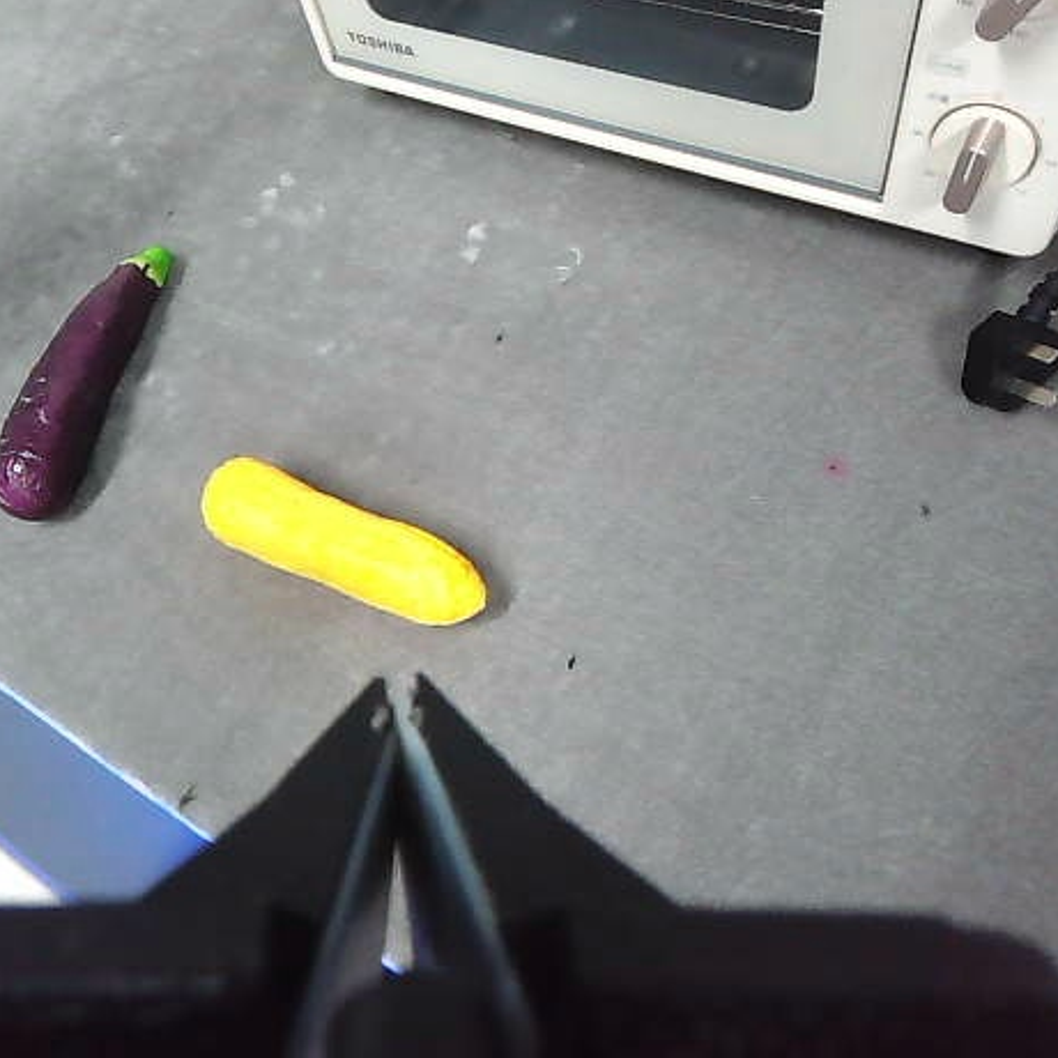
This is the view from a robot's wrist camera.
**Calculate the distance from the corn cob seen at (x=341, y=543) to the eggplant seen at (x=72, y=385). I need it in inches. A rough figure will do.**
Just about 7in.

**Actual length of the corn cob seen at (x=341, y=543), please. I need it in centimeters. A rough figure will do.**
Around 13cm, longest side.

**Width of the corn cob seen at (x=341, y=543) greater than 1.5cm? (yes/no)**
Yes

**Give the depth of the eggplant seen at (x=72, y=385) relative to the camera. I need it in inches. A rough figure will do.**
Around 19in.

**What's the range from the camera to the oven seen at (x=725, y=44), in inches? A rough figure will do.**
Looks like 16in.

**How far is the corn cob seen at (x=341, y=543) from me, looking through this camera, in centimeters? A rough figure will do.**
It's roughly 41cm from the lens.

